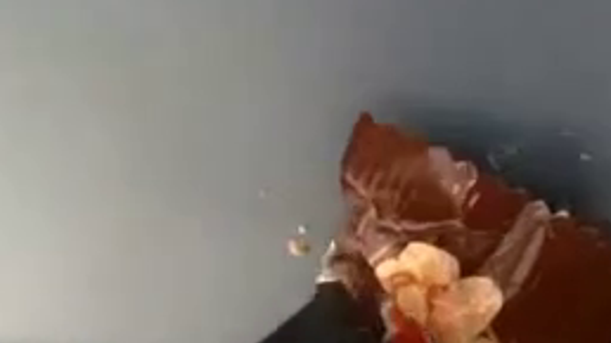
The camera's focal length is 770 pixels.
Taking the point at (519, 244) as the reference, how far behind it is the point at (5, 202) in depth? (in inches) 1.6 in
Camera-to-desk @ (60, 48) range? (in inches) 3.4 in
Depth of the point at (103, 55) from the viewer? (in inches) 3.4 in
How far is it from the point at (131, 169) over to the desk @ (60, 48)? (in inches) 0.8 in
Between the point at (5, 202) and the point at (519, 244), what's the distance? (in inches) 3.1 in
